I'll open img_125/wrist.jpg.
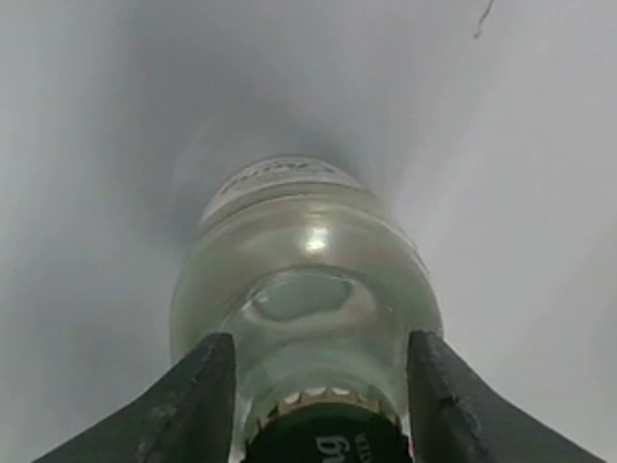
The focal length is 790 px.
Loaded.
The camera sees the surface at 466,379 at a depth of 11.2 cm.
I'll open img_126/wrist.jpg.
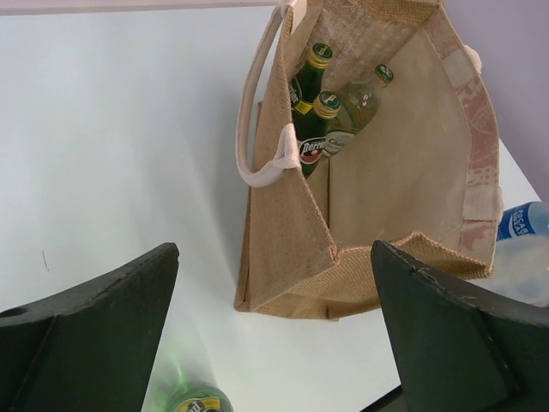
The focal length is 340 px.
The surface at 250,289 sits 43.2 cm from the camera.
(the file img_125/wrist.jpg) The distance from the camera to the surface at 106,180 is 27.5 cm.
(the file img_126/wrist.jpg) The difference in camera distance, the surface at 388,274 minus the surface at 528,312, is 5.7 cm.
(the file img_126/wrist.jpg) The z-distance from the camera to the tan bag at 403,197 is 42.1 cm.
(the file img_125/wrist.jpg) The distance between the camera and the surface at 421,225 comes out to 28.4 cm.
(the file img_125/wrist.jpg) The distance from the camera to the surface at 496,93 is 27.5 cm.
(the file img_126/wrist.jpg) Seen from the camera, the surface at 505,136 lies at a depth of 76.2 cm.
